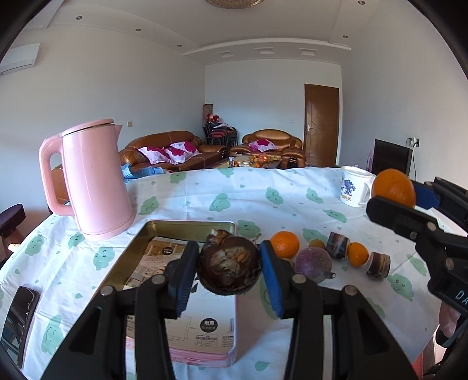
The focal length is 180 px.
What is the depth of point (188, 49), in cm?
283.2
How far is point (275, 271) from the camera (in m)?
0.084
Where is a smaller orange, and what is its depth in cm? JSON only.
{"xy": [357, 254], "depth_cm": 20.8}
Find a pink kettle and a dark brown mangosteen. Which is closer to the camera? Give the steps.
Pink kettle: pixel (96, 178), depth: about 26.3 cm
Dark brown mangosteen: pixel (230, 267), depth: about 9.8 cm
Comparison: 9.8 < 26.3
Answer: dark brown mangosteen
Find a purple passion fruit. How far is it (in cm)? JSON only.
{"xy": [313, 264], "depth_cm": 18.5}
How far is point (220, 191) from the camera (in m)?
0.449
